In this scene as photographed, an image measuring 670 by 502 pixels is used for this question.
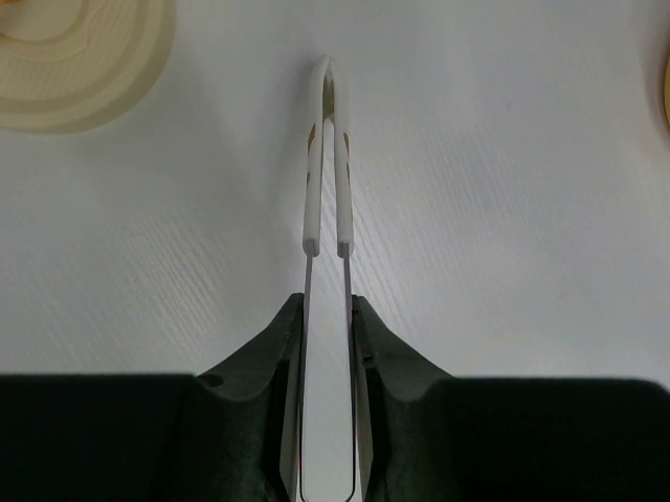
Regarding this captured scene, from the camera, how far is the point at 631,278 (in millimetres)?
254

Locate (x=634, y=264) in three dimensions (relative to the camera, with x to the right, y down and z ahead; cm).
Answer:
(18.7, 0.6, 25.3)

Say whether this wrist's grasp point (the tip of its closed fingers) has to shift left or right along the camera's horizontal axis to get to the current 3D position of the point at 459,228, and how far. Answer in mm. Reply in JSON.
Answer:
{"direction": "right", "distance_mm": 70}

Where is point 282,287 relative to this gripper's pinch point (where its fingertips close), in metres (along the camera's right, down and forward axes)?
(-0.027, -0.002, 0.064)

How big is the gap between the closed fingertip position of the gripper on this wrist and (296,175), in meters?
0.08

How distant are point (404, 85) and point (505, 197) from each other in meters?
0.08

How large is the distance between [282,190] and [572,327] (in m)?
0.20

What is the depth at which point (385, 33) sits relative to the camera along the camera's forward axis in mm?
200

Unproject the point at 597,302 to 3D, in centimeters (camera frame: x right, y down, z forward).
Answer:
(16.3, 3.0, 25.3)

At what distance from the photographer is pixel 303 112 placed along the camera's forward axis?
200 mm

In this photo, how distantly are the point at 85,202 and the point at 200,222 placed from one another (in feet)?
0.17

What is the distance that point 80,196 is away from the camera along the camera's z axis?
0.19 m

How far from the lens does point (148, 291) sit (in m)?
0.20

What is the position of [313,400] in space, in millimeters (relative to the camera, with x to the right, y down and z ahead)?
(-13, 81, 228)

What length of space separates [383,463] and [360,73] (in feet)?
0.61

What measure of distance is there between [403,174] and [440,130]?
0.099 feet

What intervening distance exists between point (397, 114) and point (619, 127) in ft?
0.44

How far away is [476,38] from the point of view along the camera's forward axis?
0.21 meters

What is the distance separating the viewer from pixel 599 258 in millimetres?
247

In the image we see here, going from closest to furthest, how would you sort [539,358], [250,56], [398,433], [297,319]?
[398,433]
[297,319]
[250,56]
[539,358]

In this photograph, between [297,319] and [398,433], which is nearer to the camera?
[398,433]

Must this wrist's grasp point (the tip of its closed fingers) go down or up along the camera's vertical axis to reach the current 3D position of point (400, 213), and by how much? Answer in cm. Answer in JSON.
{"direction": "up", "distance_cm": 4.1}

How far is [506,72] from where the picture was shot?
0.704 ft

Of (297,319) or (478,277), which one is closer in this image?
(297,319)

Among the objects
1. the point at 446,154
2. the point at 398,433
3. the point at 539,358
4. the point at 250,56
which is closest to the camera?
the point at 398,433

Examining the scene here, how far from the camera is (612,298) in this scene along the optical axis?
0.26 m

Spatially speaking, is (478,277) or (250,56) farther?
(478,277)
